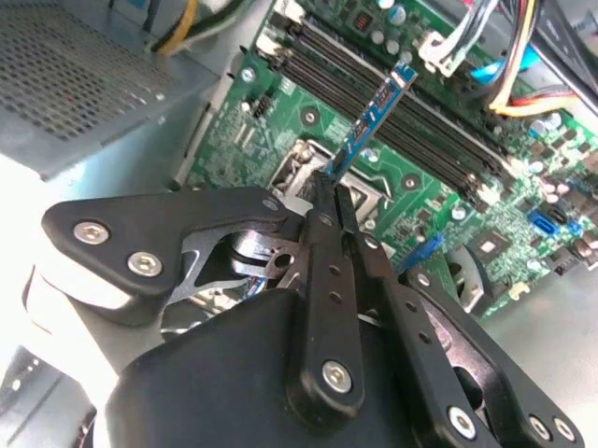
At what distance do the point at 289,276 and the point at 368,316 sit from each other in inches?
0.97

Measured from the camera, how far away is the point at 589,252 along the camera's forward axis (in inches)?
8.92

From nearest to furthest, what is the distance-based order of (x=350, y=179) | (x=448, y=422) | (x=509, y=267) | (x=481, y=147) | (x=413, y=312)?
1. (x=448, y=422)
2. (x=413, y=312)
3. (x=481, y=147)
4. (x=350, y=179)
5. (x=509, y=267)

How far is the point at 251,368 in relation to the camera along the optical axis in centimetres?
6.8

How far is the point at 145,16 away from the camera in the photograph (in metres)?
0.21

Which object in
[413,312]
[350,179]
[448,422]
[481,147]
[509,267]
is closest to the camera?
[448,422]

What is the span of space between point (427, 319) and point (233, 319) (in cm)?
5.0

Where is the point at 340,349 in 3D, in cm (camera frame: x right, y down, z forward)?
(0.8, 2.5, 7.2)

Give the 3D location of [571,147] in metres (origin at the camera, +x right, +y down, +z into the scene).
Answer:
(0.156, -0.042, 0.209)

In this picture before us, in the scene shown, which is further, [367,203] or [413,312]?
[367,203]

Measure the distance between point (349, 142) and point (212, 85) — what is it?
0.10 m

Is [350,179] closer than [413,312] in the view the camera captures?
No

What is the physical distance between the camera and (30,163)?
10.0 centimetres

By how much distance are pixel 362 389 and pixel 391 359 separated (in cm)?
2.1

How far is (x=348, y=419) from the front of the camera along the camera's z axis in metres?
0.06

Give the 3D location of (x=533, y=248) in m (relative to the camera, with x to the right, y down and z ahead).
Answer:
(0.157, 0.019, 0.245)

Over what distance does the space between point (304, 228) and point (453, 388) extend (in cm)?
6.4

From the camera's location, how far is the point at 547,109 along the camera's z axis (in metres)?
0.16

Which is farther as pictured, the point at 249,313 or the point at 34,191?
the point at 34,191

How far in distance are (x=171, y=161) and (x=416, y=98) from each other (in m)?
0.15

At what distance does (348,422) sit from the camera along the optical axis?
0.206ft

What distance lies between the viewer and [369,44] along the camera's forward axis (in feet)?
0.63

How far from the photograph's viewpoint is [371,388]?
0.246 feet
